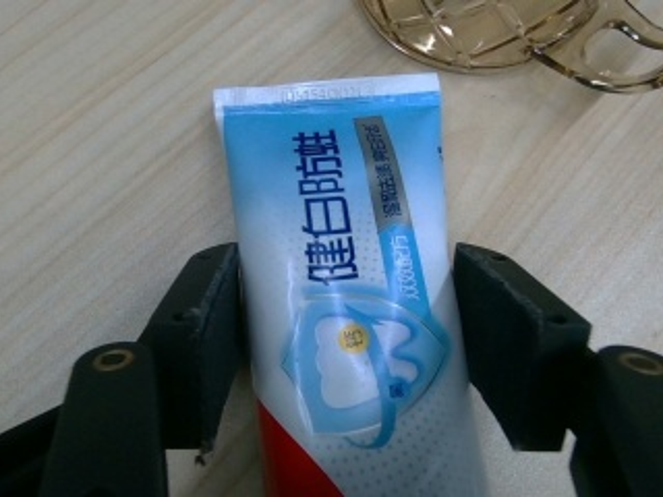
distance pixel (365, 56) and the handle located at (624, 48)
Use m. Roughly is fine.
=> About 0.07 m.
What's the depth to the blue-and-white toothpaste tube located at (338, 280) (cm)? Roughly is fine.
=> About 8 cm.
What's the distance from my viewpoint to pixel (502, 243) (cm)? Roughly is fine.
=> About 12 cm.
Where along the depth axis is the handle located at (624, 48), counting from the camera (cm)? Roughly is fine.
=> About 13 cm.
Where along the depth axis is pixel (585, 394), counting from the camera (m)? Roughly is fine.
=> About 0.07 m.
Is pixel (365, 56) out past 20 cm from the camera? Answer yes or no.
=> No.
